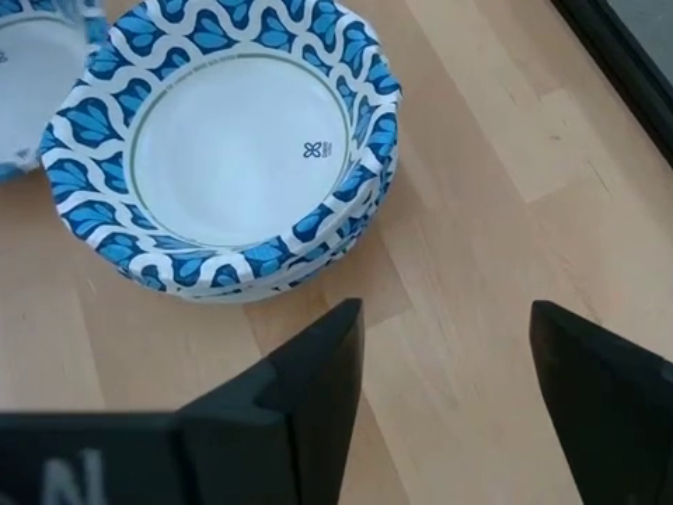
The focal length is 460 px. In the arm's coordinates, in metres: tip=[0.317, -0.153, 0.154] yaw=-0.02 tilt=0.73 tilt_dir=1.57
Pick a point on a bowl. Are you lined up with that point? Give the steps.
Bowl: pixel (222, 133)
Where the gripper would land if it went straight down: (423, 388)
Offset right in the image: about -0.118 m
Offset up in the image: about 0.140 m
Image right, in the arm's axes = (cos(yaw), sin(yaw)) = (cos(-0.02), sin(-0.02)) = (1.000, -0.020)
Image up, in the arm's axes = (-sin(yaw), cos(yaw)) = (0.020, 1.000)
Move = offset right * image right + offset up * image up = -0.118 * (1.000, -0.020) + 0.140 * (0.020, 1.000) = (-0.115, 0.142) m
Target = tip + move = (0.317, -0.153) + (-0.115, 0.142) = (0.202, -0.011) m
Distance to move = sqrt((-0.115)^2 + 0.142^2) = 0.183 m
Lined up (within 0.02 m)? 0.183 >= 0.02, so no
